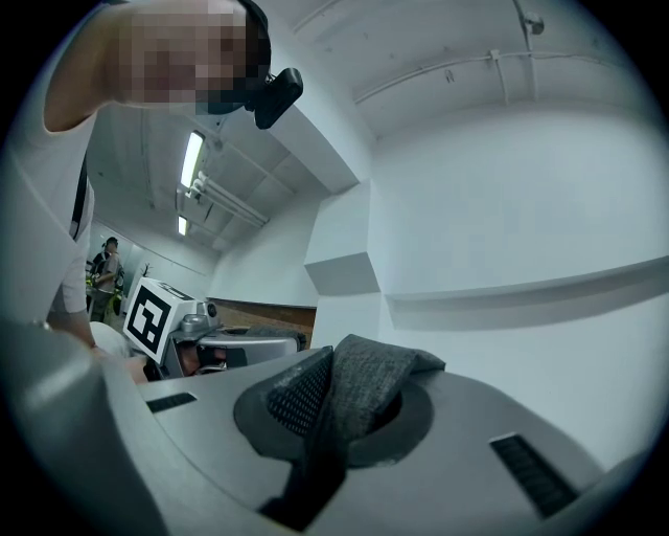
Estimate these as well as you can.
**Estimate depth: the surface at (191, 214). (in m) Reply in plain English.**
Roughly 3.22 m from the viewpoint.

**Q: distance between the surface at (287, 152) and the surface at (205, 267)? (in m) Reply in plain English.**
Just about 5.24 m.

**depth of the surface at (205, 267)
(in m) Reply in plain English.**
4.77 m.

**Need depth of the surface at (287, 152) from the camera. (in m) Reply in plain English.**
1.81 m from the camera.

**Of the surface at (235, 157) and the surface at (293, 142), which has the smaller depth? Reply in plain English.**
The surface at (293, 142) is nearer the lens.

